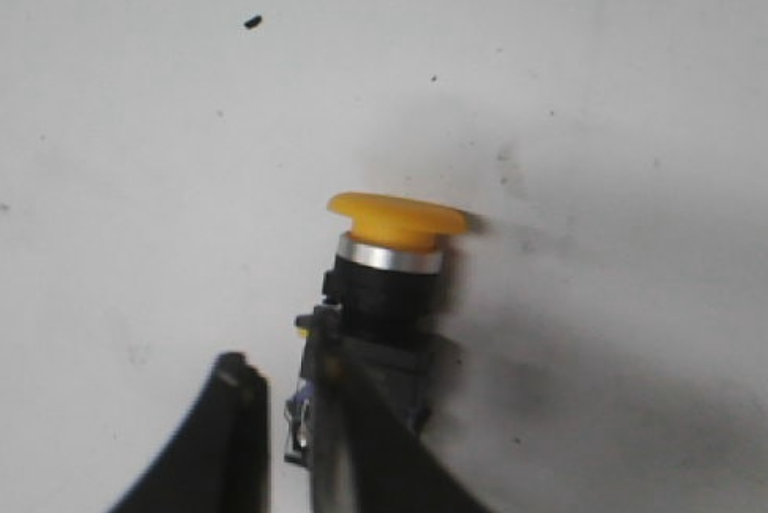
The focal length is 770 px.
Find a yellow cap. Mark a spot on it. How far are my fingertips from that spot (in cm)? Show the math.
Where the fingertips would meet: at (291, 408), depth: about 11.7 cm
Yellow cap: at (387, 221), depth: about 18.7 cm
Ahead = object depth - fingertip depth = 18.7 - 11.7 = 7.0 cm
Right of the fingertips: about 2.5 cm
Down from the fingertips: about -2.5 cm
Distance = sqrt(ahead^2 + right^2 + down^2) = sqrt(7.0^2 + 2.5^2 + (-2.5)^2) = 7.8 cm
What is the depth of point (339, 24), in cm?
23.4
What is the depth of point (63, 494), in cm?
25.8
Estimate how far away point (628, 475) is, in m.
0.207
